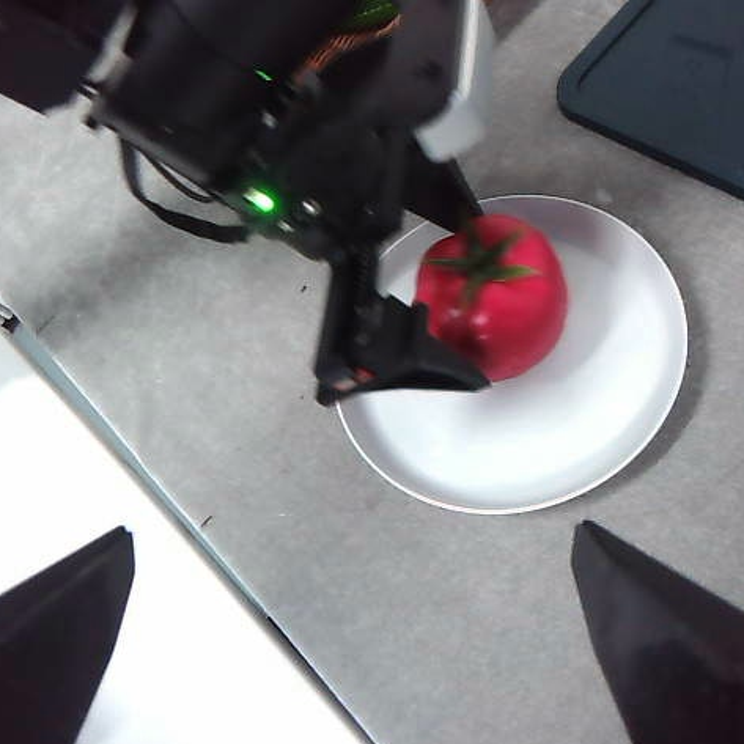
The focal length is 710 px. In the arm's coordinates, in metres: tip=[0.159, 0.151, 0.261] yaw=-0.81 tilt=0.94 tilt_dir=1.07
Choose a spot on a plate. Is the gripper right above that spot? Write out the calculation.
Plate: at (579, 427)
Where the gripper would land: (557, 683)
Gap right in the picture ≈ 0.028 m
Gap up in the picture ≈ 0.117 m
Picture right, in the arm's axes = (cos(yaw), sin(yaw)) = (cos(-0.81), sin(-0.81)) = (0.689, -0.724)
Picture up, in the arm's axes = (-sin(yaw), cos(yaw)) = (0.724, 0.689)
Move = gap right · picture right + gap up · picture up = 0.028 · (0.689, -0.724) + 0.117 · (0.724, 0.689) = (0.104, 0.060) m
Target = tip + move = (0.159, 0.151) + (0.104, 0.060) = (0.263, 0.211) m
Length of the move = √(0.104² + 0.060²) = 0.120 m
Lined up (within 0.02 m)? 0.120 ≥ 0.02, so no
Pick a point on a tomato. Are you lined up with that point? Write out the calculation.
Tomato: at (493, 301)
Where the gripper would land: (557, 683)
Gap right in the picture ≈ 0.000 m
Gap up in the picture ≈ 0.160 m
Picture right, in the arm's axes = (cos(yaw), sin(yaw)) = (cos(-0.81), sin(-0.81)) = (0.689, -0.724)
Picture up, in the arm's axes = (-sin(yaw), cos(yaw)) = (0.724, 0.689)
Move = gap right · picture right + gap up · picture up = 0.000 · (0.689, -0.724) + 0.160 · (0.724, 0.689) = (0.116, 0.110) m
Target = tip + move = (0.159, 0.151) + (0.116, 0.110) = (0.275, 0.261) m
Length of the move = √(0.116² + 0.110²) = 0.160 m
Lined up (within 0.02 m)? 0.160 ≥ 0.02, so no
